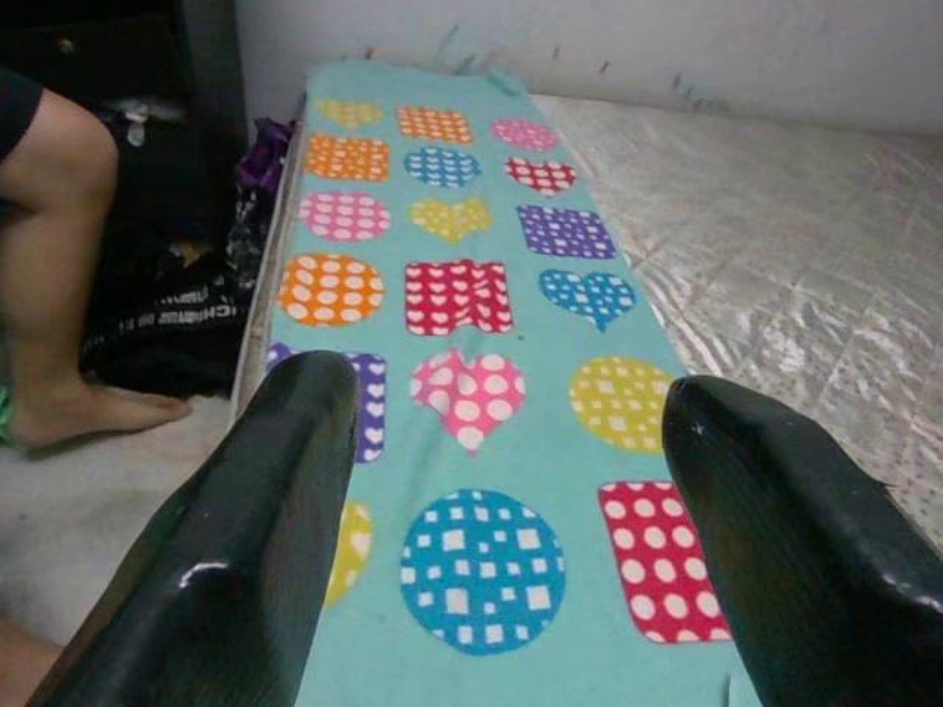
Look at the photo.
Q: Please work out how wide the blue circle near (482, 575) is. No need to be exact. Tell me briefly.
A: roughly 5 inches
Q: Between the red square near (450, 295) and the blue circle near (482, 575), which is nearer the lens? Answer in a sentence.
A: That's the blue circle.
